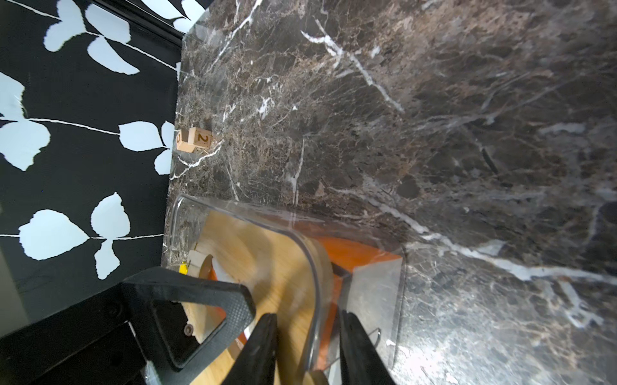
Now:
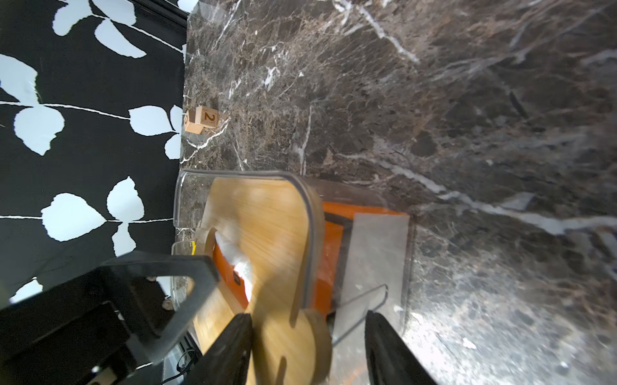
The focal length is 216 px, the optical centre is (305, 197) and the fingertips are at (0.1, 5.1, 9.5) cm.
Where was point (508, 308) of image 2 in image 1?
[485, 346]
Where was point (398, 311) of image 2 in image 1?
[390, 345]
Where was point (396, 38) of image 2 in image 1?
[383, 87]
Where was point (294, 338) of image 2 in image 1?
out of view
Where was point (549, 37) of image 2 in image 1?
[513, 105]
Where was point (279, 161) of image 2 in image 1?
[272, 188]
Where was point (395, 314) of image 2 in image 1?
[387, 347]
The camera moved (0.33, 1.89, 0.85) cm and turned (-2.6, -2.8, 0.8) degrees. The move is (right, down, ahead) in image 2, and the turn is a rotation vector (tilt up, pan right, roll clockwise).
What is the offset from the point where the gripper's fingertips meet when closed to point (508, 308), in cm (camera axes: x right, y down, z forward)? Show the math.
Same point in image 1: (485, 346)
Lens distortion: small, but non-square pixels can throw off triangulation
Depth by eye ≈ 11.9 cm
Right of the camera ≈ 11.2 cm
Down from the camera ≈ 5.7 cm
From the fingertips = (right, down, depth) - fingertips = (11.2, 5.7, 11.9) - (0.1, 5.1, 9.5) = (11.1, 0.6, 2.4) cm
Would closing now pinch that exact spot? no
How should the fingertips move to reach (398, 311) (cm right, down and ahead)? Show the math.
Same point in image 1: (390, 345)
Lens distortion: small, but non-square pixels can throw off triangulation
Depth by eye ≈ 15.7 cm
Right of the camera ≈ 6.8 cm
Down from the camera ≈ 7.7 cm
From the fingertips = (right, down, depth) - fingertips = (6.8, 7.7, 15.7) - (0.1, 5.1, 9.5) = (6.7, 2.6, 6.2) cm
Would closing now pinch that exact spot? no
